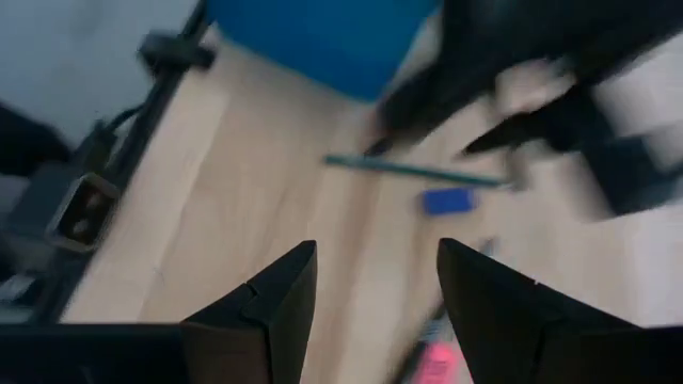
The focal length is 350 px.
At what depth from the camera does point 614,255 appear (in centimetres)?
29.8

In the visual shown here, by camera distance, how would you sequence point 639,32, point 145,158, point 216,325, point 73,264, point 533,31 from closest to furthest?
1. point 216,325
2. point 533,31
3. point 639,32
4. point 73,264
5. point 145,158

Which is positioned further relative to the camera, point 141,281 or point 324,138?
point 324,138

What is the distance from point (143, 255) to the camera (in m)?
0.24

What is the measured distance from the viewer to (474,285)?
8.2cm

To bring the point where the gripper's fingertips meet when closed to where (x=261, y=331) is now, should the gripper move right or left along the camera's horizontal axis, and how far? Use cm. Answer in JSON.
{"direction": "left", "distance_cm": 2.4}

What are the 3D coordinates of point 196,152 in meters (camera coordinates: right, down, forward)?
(-0.116, -0.033, 0.275)

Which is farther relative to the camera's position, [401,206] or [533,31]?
[401,206]

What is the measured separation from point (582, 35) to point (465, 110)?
19.6 centimetres

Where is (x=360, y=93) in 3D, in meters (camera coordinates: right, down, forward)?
(0.015, -0.088, 0.304)

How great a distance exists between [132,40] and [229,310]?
145.7 centimetres

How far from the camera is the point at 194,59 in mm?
293

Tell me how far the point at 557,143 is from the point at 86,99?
133.9cm

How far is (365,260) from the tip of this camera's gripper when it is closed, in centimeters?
16.0

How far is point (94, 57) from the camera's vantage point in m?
1.15

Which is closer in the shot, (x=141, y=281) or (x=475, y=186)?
(x=141, y=281)

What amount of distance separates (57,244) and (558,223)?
37.0 centimetres

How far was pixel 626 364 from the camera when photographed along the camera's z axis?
43mm

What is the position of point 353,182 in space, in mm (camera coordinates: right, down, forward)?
(9, -9, 285)

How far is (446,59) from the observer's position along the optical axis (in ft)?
0.53

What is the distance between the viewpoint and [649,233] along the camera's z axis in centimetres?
31.1

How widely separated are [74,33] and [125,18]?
0.555 feet

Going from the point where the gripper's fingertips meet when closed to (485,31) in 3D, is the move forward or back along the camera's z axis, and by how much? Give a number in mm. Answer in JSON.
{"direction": "forward", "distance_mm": 25}

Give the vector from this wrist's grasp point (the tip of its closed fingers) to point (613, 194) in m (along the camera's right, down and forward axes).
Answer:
(0.101, -0.018, 0.033)

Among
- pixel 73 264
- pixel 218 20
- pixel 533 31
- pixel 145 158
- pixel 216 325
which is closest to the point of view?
pixel 216 325

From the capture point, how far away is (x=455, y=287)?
0.300 feet

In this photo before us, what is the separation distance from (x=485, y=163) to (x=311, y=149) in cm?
15.5
